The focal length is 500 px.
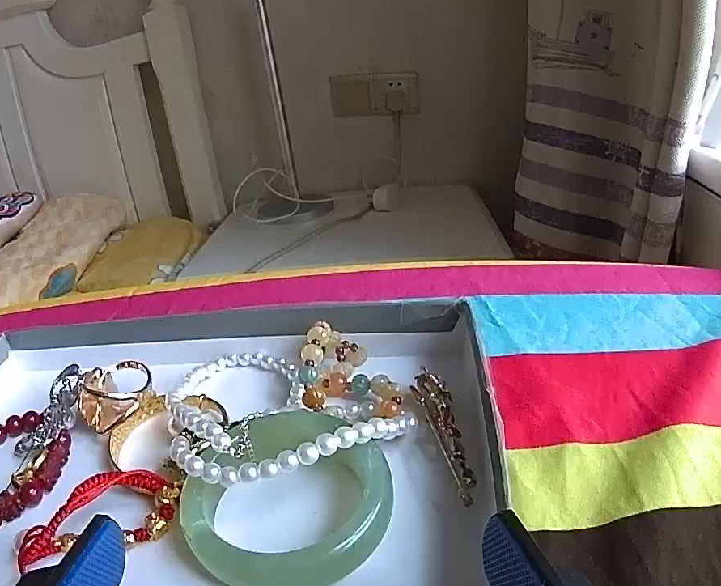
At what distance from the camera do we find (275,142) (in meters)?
1.00

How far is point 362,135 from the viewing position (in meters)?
0.99

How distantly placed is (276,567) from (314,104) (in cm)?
96.1

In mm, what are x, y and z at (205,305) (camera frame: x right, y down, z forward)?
(-105, 7, 329)

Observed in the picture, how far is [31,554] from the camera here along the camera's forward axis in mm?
134

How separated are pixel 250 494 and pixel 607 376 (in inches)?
7.12

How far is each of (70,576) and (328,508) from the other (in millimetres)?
114

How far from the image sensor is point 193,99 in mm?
917

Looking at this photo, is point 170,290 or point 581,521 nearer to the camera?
point 581,521

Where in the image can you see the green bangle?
(294, 559)

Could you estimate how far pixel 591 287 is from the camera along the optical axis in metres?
0.31

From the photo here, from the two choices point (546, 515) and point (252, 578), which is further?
point (546, 515)

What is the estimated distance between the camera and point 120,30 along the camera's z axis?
0.88 meters

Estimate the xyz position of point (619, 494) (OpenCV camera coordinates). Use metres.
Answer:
(0.103, 0.072, 0.163)

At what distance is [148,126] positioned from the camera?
3.119ft

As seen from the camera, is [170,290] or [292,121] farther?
[292,121]

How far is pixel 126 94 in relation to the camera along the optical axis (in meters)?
0.91

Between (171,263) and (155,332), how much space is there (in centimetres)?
61.4
